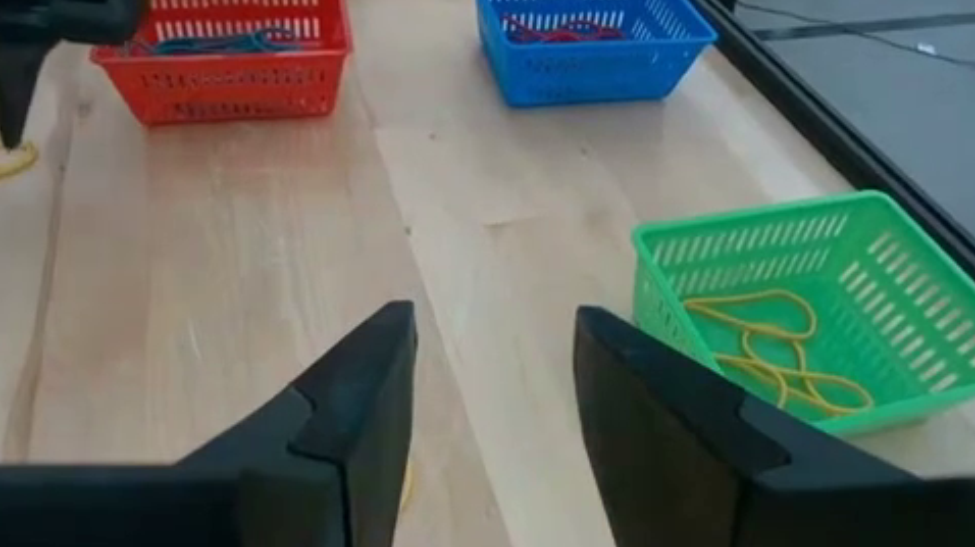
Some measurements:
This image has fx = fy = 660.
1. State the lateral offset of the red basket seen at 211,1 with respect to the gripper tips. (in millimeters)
172 mm to the left
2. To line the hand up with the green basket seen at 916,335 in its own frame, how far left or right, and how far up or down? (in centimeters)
23.0 cm to the right, 11.6 cm down
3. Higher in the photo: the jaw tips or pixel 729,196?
Pixel 729,196
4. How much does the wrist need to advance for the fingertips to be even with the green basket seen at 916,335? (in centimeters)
Roughly 19.1 cm
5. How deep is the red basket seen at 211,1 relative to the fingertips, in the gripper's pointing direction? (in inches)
Roughly 15.6 in
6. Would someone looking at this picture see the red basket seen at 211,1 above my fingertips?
Yes
